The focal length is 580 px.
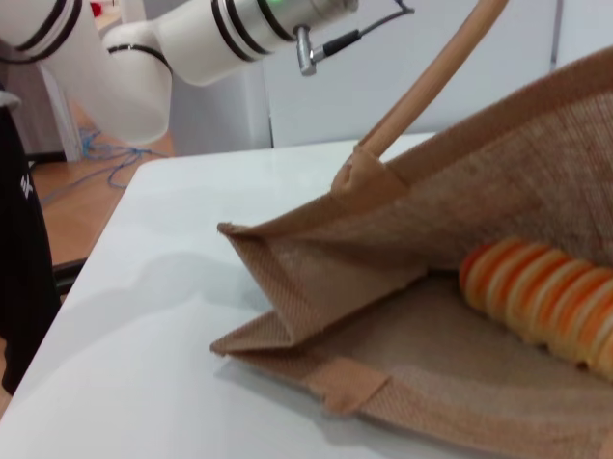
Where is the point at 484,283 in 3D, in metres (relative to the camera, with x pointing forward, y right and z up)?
(0.409, 0.124, -0.038)

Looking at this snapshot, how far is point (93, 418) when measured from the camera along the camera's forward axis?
14.66 inches

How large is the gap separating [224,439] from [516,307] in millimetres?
206

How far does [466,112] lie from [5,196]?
2.326 ft

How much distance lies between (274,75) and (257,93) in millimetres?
34

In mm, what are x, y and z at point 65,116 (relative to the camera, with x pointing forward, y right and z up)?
(3122, -1270, 598)

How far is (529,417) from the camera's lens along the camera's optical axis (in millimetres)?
338

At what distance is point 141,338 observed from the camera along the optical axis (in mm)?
444

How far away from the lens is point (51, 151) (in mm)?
3253

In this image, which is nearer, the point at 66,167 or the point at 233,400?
the point at 233,400

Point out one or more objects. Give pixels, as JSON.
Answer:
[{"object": "bag", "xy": [480, 201]}]

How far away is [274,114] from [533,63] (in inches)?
14.97

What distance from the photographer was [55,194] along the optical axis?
8.836ft

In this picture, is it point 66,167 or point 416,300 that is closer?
point 416,300

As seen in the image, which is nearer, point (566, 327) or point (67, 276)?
point (566, 327)

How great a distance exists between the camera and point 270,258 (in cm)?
40.7

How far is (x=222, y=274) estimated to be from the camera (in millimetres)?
518

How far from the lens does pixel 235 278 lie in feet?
1.68
